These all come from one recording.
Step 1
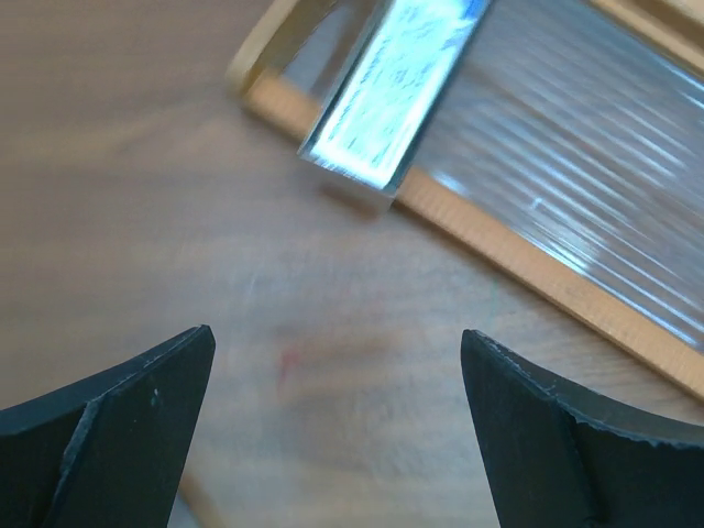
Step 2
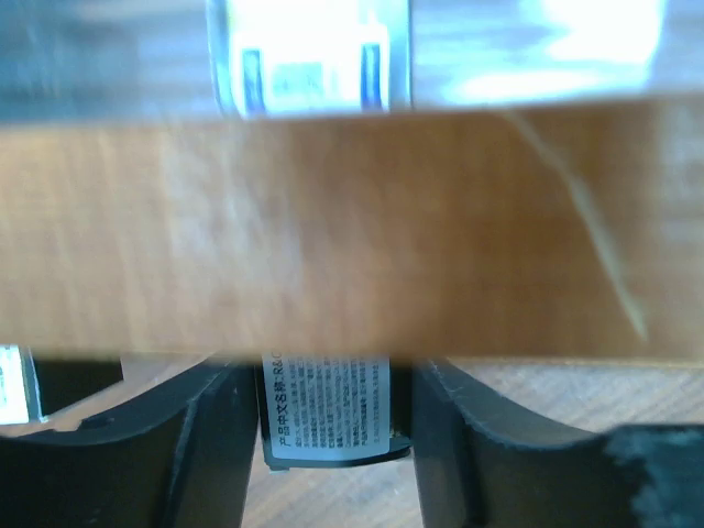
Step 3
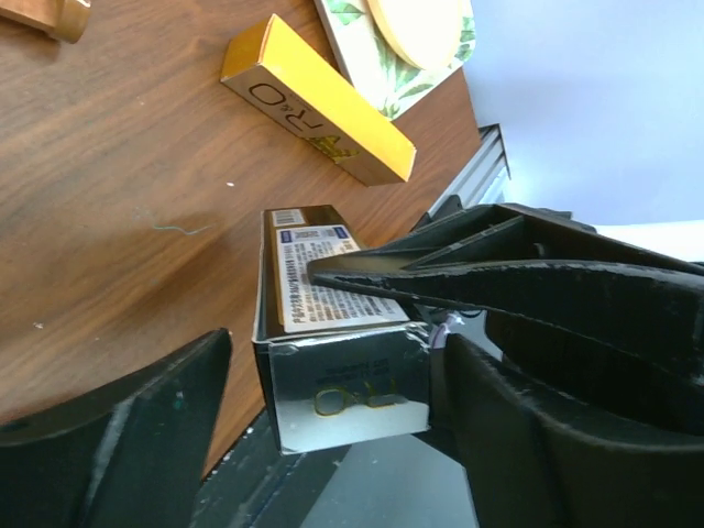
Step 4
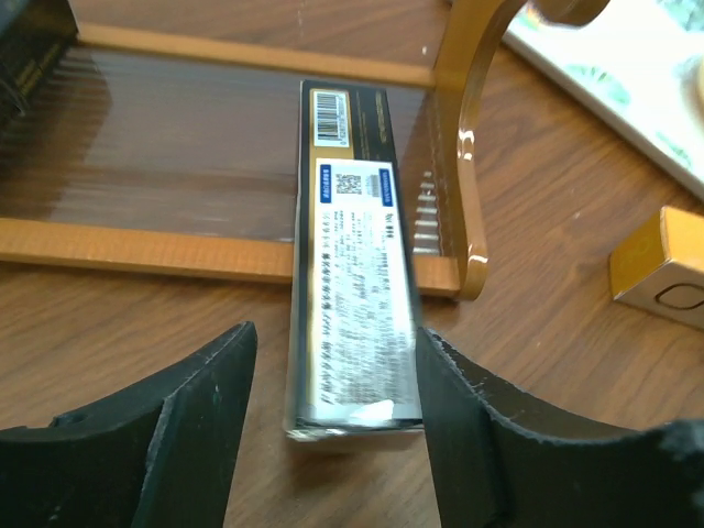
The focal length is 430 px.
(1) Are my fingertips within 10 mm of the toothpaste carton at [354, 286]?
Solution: no
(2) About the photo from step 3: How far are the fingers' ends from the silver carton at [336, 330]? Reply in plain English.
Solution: approx 28 mm
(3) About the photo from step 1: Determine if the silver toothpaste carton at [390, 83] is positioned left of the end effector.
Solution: no
